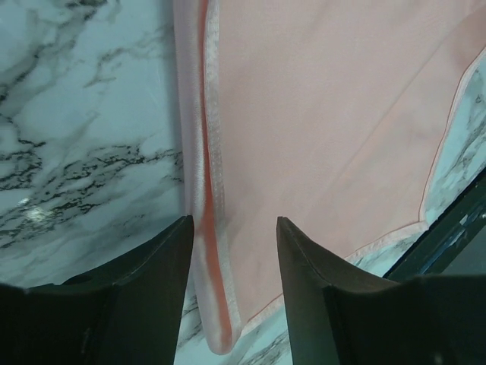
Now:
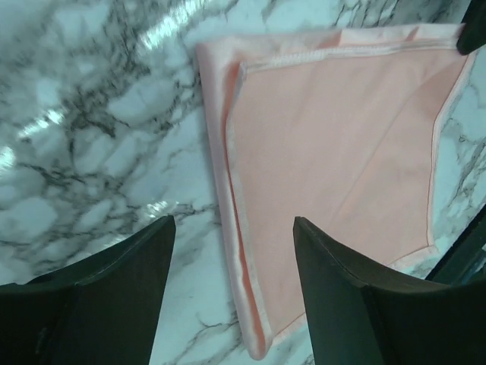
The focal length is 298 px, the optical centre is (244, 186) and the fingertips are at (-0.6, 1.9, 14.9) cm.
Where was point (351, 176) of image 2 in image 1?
[361, 131]
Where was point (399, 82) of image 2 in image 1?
[441, 10]
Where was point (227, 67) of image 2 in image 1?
out of view
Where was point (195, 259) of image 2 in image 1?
[141, 230]
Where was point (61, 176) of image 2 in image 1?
out of view
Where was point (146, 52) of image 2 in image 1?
out of view
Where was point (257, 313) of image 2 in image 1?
[224, 300]
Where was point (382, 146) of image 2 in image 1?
[403, 96]
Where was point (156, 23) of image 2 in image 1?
out of view
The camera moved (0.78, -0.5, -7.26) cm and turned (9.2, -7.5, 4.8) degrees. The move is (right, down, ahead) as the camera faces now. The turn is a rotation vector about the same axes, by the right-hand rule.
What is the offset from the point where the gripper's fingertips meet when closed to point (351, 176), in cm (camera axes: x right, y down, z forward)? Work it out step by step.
Match in image 1: (361, 131)
Lens distortion: small
Corrected for the turn = (361, 131) rotated by (-9.2, 7.5, -4.8) degrees = (403, 166)
Disparity in x = 403 − 351 = 52 px
Pixels from centre = 403 − 244 = 159 px
Depth = (focal length × move right − pixels from centre × move ahead) ÷ disparity = (298 × 0.78 − 159 × (-7.26)) ÷ 52 = (232.44 − (-1154.34)) ÷ 52 = 1386.78 ÷ 52 = 26.7 cm
Right of the camera = (x − centre x) × depth ÷ focal length = (351 − 244) × 26.7 ÷ 298 = 9.6 cm
Down from the camera = (y − centre y) × depth ÷ focal length = (176 − 186) × 26.7 ÷ 298 = -0.9 cm
From the fingertips = (right, down, depth) − fingertips = (9.6, -0.9, 26.7) − (-0.6, 1.9, 14.9) = (10.2, -2.8, 11.8) cm
Between the fingers? no
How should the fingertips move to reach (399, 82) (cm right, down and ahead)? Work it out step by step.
Match in image 1: (441, 10)
Lens distortion: small
Corrected for the turn = (441, 10) rotated by (-9.2, 7.5, -4.8) degrees = (468, 39)
Disparity in x = 468 − 399 = 69 px
Pixels from centre = 468 − 244 = 224 px
Depth = (focal length × move right − pixels from centre × move ahead) ÷ disparity = (298 × 0.78 − 224 × (-7.26)) ÷ 69 = (232.44 − (-1626.24)) ÷ 69 = 1858.68 ÷ 69 = 26.9 cm
Right of the camera = (x − centre x) × depth ÷ focal length = (399 − 244) × 26.9 ÷ 298 = 14.0 cm
Down from the camera = (y − centre y) × depth ÷ focal length = (82 − 186) × 26.9 ÷ 298 = -9.4 cm
From the fingertips = (right, down, depth) − fingertips = (14.0, -9.4, 26.9) − (-0.6, 1.9, 14.9) = (14.6, -11.3, 12.0) cm
Between the fingers? no
